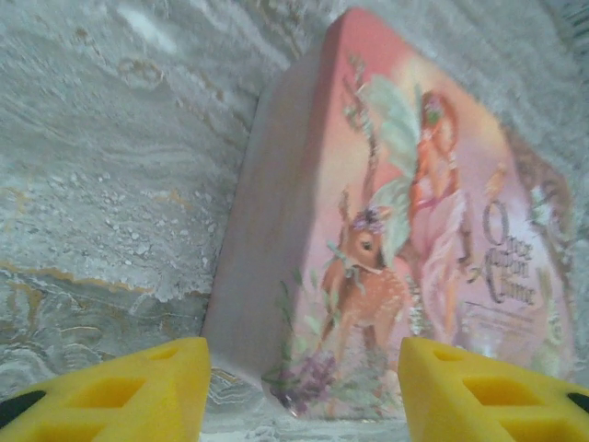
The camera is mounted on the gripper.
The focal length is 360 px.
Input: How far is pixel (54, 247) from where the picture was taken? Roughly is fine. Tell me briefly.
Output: 160 mm from the camera.
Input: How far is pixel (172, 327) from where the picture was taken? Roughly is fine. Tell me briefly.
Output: 184 mm from the camera.
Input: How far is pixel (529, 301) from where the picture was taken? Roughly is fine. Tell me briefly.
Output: 227 mm from the camera.
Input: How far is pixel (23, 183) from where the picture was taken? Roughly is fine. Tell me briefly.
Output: 156 mm from the camera.
